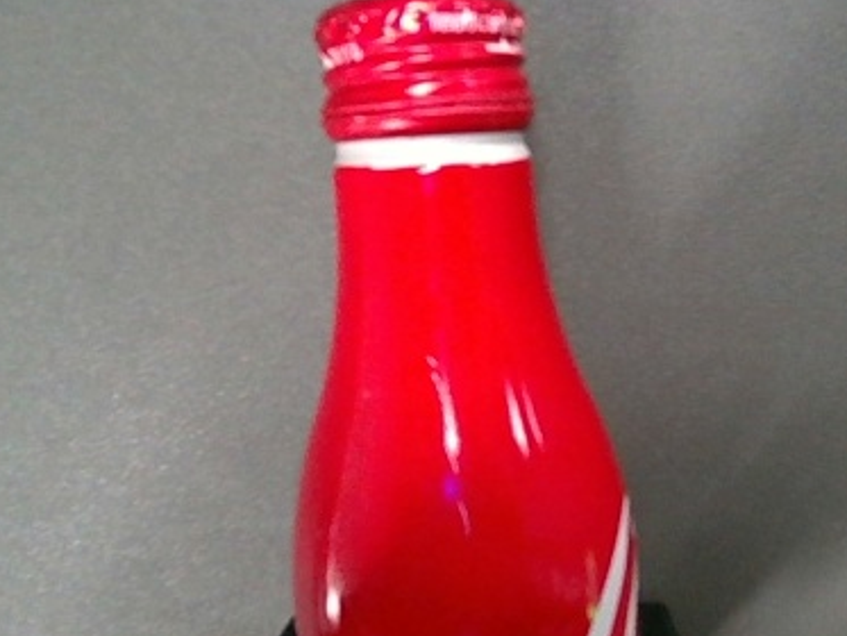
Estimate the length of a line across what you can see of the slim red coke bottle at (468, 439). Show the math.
Real span ~ 3.8 cm
Edge pixels: (312, 439), (607, 439)
Span in pixels = 607 - 312 = 295 px
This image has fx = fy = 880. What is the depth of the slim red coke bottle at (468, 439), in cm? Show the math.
Depth = focal length * real span / span in pixels = 880 * 3.8 / 295 = 11.3 cm
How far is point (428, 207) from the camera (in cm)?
10.6
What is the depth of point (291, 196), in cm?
14.1
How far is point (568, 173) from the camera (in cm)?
14.1
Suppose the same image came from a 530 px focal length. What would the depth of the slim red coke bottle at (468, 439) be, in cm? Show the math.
Depth = focal length * real span / span in pixels = 530 * 3.8 / 295 = 6.8 cm
